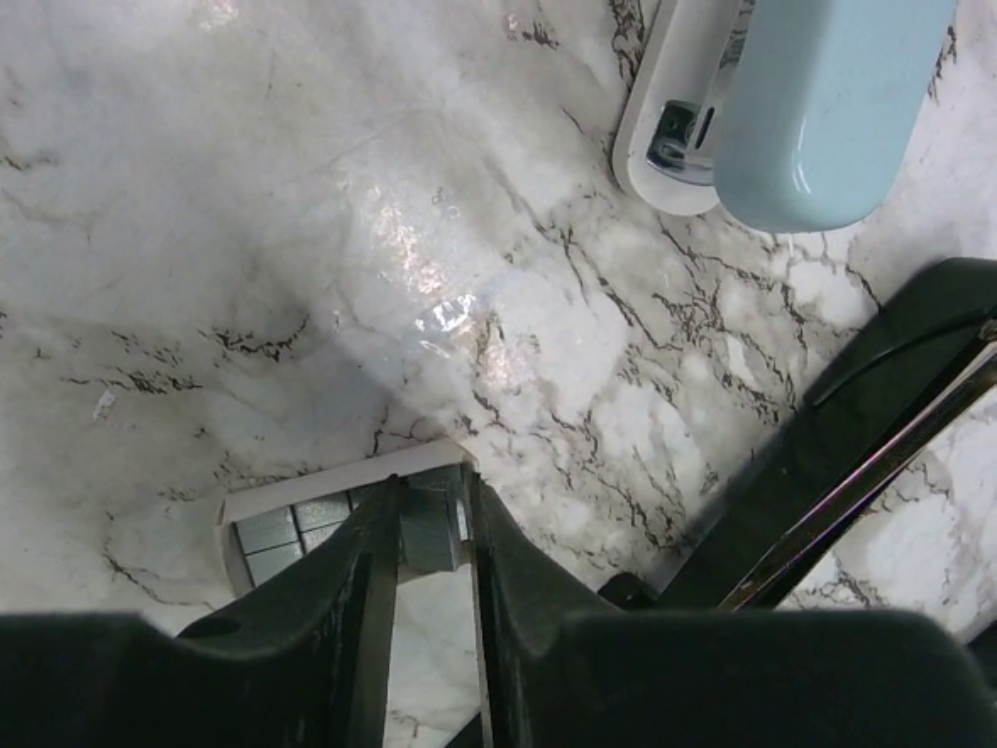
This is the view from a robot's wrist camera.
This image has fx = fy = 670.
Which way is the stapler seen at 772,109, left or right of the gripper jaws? Right.
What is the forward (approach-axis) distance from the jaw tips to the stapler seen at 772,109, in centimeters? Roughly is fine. Roughly 2cm.
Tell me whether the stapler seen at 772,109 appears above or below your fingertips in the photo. Above.
